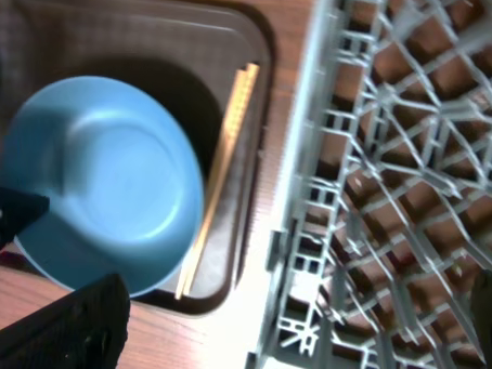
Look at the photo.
Should the end effector go left or right so it's aligned with the pale blue bowl at <98, 152>?
left
What's the distance to the pale blue bowl at <98, 152> from the camera position in centimetres? Digits only.
35.5
